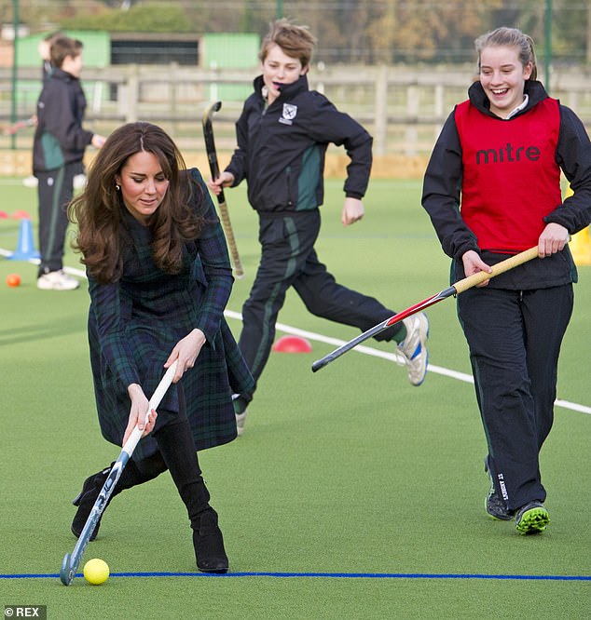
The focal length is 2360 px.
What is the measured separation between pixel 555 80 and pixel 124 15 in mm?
34105

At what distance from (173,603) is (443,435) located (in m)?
4.15

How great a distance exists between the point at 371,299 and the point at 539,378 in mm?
3807

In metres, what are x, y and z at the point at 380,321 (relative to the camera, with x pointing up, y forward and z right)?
(-0.06, 12.45, 0.45)

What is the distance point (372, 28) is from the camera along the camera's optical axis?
47.1m

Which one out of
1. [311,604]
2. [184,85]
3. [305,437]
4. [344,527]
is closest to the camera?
[311,604]

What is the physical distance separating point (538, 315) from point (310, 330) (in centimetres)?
736

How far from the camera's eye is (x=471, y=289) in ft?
28.6

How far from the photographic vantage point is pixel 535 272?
335 inches

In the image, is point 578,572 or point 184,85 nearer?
point 578,572

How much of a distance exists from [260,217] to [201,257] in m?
4.19

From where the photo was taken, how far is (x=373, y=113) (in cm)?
4122

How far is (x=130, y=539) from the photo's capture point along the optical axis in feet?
27.4

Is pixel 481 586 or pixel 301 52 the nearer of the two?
pixel 481 586

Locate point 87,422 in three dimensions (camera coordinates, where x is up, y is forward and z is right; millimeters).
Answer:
(-550, 11550, -1021)

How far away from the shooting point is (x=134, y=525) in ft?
28.3

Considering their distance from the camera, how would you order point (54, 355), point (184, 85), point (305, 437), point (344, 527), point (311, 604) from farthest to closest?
1. point (184, 85)
2. point (54, 355)
3. point (305, 437)
4. point (344, 527)
5. point (311, 604)

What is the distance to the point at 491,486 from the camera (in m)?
8.82

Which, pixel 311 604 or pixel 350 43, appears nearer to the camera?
pixel 311 604

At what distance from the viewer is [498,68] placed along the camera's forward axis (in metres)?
8.39

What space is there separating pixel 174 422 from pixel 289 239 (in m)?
4.25

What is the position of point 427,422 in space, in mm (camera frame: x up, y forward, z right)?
(-554, 11635, 651)

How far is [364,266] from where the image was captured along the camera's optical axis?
2143 cm
